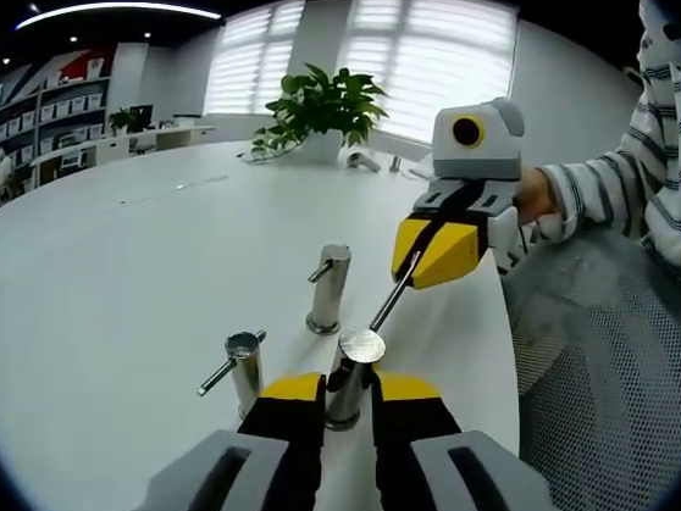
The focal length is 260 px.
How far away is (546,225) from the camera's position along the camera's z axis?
0.220 metres

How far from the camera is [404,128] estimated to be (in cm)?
223.2

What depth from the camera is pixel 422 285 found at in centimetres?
12.8

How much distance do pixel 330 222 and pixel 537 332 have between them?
320mm

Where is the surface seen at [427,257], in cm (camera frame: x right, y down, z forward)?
(4.5, 0.1, 13.0)

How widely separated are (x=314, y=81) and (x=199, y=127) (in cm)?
282.5

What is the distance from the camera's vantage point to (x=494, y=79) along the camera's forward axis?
1656 mm

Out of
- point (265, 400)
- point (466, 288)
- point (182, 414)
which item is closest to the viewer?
point (265, 400)

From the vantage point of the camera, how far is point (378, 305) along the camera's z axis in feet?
0.760

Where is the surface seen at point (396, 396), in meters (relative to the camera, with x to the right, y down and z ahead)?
(0.020, 0.052, 0.083)

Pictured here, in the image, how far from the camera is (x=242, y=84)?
2.876 metres

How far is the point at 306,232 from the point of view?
0.341 metres

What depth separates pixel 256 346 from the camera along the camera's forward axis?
3.61 inches

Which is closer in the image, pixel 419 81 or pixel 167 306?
pixel 167 306

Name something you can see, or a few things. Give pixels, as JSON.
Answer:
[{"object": "striped sleeve", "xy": [621, 194]}, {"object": "thin cotter pin", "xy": [396, 294]}]

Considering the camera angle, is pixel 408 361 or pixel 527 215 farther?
pixel 527 215

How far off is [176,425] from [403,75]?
9.055 ft

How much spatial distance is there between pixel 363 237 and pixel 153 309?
0.277 metres
